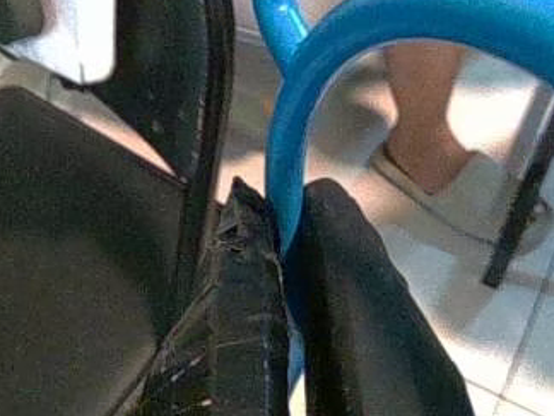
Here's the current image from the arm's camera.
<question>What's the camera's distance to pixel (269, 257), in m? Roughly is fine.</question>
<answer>Approx. 0.08 m.</answer>
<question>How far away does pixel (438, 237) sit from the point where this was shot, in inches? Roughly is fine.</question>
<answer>Approx. 37 in.</answer>
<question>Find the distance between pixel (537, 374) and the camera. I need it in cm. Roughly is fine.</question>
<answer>Approx. 86 cm.</answer>
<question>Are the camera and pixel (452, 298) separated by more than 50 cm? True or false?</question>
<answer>True.</answer>
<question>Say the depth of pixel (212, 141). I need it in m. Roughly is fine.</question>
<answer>Approx. 0.44 m.</answer>
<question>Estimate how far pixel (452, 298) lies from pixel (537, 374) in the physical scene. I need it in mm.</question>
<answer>Approx. 125 mm.</answer>
